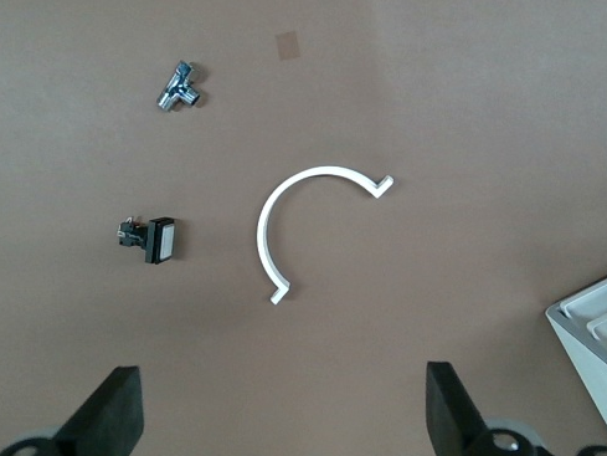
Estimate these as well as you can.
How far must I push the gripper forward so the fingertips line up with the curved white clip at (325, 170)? 39.4 cm
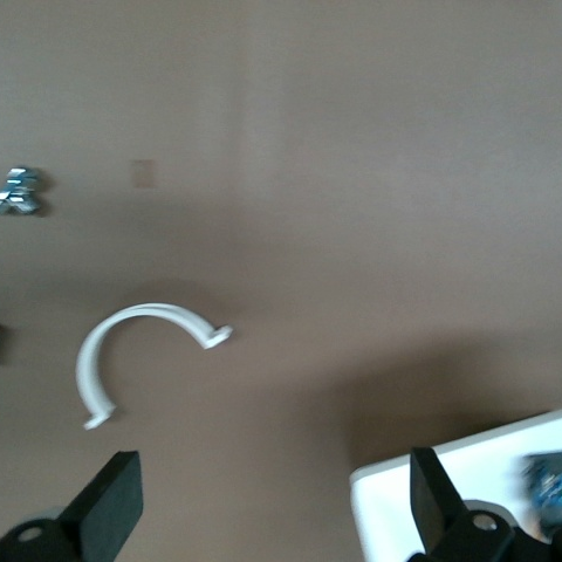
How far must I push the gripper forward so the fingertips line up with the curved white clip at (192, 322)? 34.5 cm
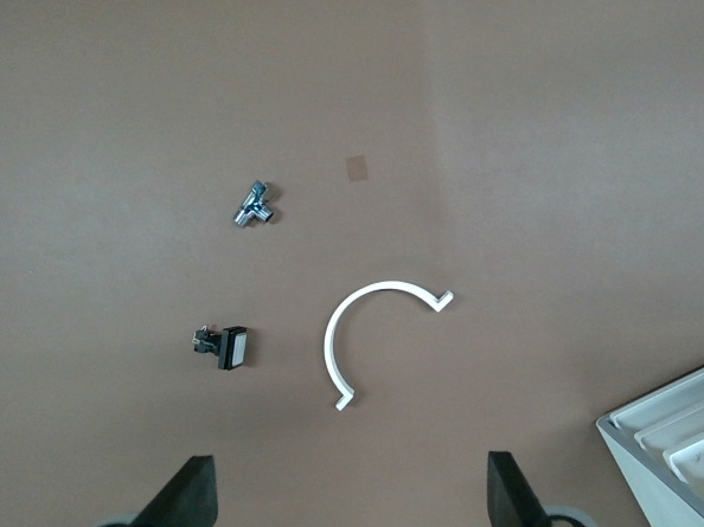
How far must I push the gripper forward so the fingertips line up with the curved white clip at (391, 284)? 40.2 cm
